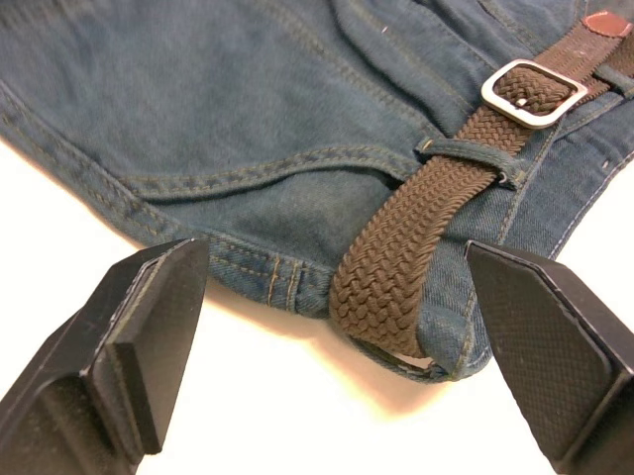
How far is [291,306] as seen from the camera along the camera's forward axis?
0.134 meters

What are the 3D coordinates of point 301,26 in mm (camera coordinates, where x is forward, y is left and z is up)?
(191, 6, 102)

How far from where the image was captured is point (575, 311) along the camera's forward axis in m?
0.064

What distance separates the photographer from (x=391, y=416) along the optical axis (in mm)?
131

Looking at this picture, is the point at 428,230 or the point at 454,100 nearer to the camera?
the point at 428,230

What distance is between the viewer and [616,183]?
187 mm

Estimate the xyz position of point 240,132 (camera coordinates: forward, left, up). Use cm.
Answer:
(16.0, 3.0, 4.2)

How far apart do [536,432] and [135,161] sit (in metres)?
0.148

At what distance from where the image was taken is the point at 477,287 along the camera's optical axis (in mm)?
94

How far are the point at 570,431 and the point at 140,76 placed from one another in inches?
7.24

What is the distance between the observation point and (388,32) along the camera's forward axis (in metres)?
0.196

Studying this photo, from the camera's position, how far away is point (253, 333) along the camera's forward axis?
134 millimetres

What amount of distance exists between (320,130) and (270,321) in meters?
0.081

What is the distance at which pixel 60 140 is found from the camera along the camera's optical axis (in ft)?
0.484

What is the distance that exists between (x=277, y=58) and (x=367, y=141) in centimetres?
6.0

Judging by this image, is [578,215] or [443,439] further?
[578,215]

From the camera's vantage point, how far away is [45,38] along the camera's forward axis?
166 millimetres

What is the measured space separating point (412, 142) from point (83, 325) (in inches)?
5.70

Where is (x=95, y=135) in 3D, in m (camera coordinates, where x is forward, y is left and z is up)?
(0.151, 0.085, 0.039)

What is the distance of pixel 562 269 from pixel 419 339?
56mm
